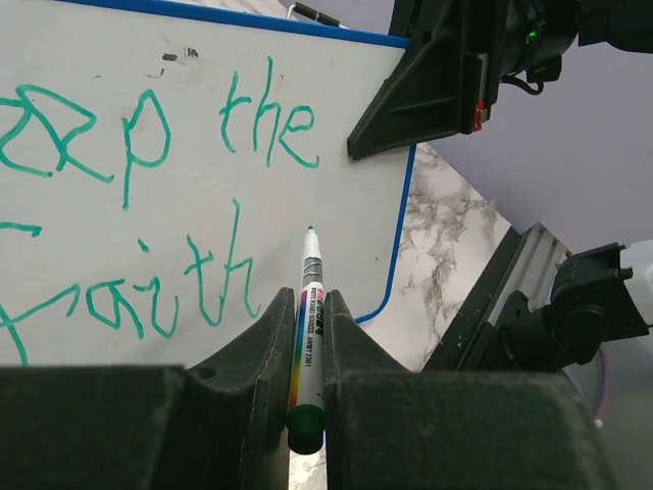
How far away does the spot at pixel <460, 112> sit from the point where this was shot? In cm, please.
The spot at pixel <460, 112> sits about 26.9 cm away.
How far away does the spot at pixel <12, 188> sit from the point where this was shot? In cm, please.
The spot at pixel <12, 188> sits about 16.6 cm away.
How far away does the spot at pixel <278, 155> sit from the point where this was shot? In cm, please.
The spot at pixel <278, 155> sits about 23.1 cm away.
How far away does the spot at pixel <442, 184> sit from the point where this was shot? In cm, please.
The spot at pixel <442, 184> sits about 60.8 cm away.
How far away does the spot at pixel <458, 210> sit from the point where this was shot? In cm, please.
The spot at pixel <458, 210> sits about 58.4 cm away.
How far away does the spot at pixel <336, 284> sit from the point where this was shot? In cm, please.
The spot at pixel <336, 284> sits about 29.6 cm away.
